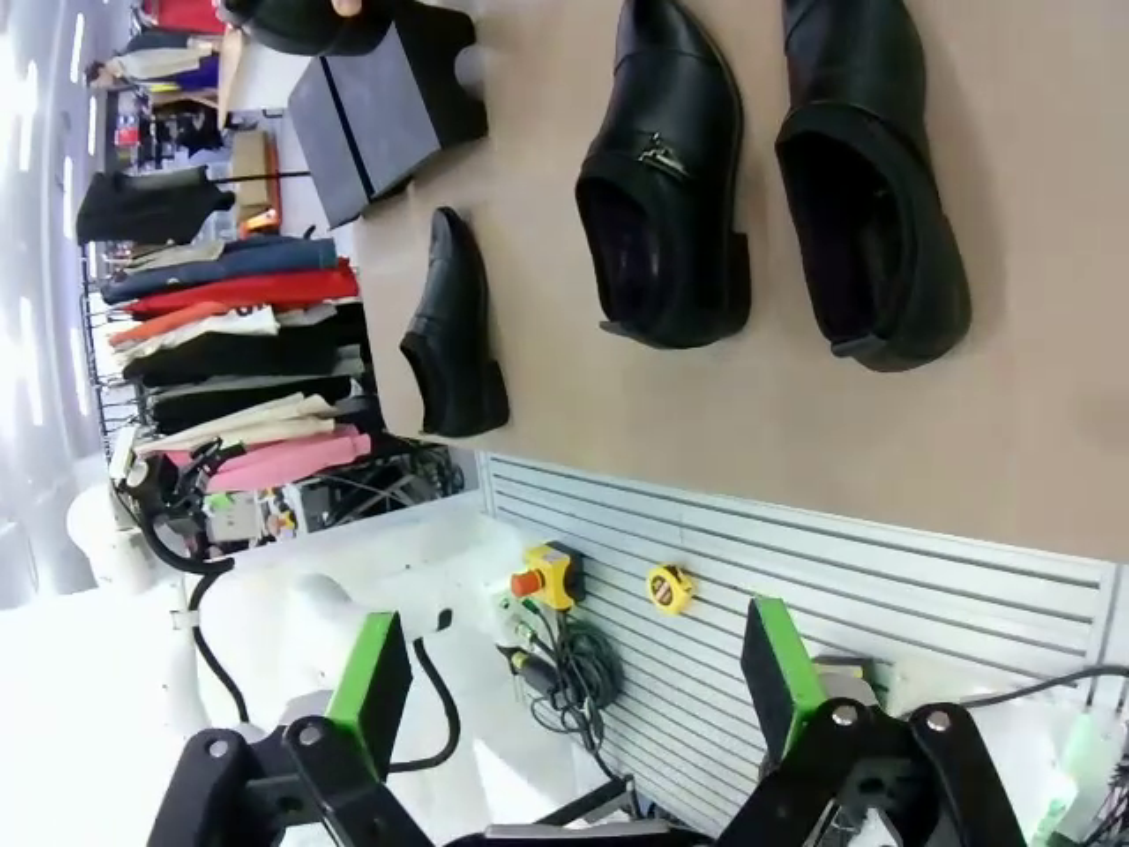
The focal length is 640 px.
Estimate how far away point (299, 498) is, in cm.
309.1
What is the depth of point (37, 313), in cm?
450.1
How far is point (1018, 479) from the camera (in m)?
0.30
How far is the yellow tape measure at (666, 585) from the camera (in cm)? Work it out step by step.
Real span ≈ 6.2 cm
Edge pixels: (651, 570), (686, 605)
Apparent span = sqrt((686 - 651)^2 + (605 - 570)^2) = 49 px
Distance = focal length * real span / apparent span = 640 * 6.2 / 49 = 81.0 cm
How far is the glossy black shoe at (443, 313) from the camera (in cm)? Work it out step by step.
Real span ≈ 23.1 cm
Edge pixels: (431, 244), (465, 437)
Apparent span = sqrt((465 - 431)^2 + (437 - 244)^2) = 196 px
Distance = focal length * real span / apparent span = 640 * 23.1 / 196 = 75.4 cm
